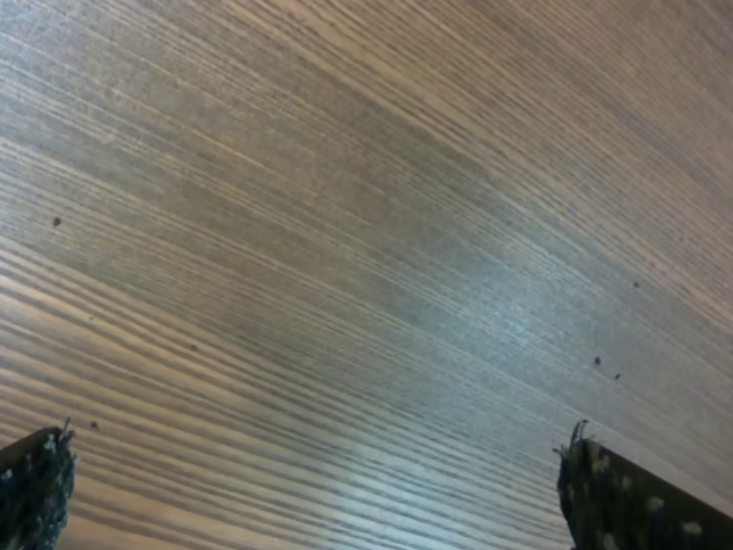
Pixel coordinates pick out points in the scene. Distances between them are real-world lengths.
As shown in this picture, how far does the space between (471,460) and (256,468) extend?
12.2 centimetres

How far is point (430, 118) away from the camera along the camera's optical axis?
0.227 metres

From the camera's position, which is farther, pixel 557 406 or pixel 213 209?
pixel 557 406

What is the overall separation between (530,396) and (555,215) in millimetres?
103

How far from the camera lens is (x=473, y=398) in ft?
0.931

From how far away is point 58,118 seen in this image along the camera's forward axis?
0.609 feet

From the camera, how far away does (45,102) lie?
0.600 feet

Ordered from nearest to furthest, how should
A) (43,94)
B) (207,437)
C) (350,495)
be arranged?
(43,94) → (207,437) → (350,495)

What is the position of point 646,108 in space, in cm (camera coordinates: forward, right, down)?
(25.6, 13.2, -7.9)

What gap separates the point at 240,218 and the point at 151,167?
0.041 m

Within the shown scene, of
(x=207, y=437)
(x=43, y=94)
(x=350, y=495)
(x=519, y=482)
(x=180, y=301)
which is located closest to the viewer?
(x=43, y=94)

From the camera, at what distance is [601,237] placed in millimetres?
272

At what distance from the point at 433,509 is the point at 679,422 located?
0.165 meters

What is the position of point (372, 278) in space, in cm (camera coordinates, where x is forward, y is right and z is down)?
(24.4, 0.2, 0.2)

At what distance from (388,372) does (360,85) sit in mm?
138

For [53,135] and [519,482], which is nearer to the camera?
[53,135]

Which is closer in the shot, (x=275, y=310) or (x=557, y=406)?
(x=275, y=310)

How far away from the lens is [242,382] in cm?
24.3

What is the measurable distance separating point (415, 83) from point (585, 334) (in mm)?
165

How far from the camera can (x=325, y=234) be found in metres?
0.230

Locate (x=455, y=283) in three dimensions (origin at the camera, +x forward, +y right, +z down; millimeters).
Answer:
(257, 43, 4)

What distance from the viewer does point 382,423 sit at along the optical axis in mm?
273

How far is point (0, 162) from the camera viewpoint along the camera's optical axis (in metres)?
0.185
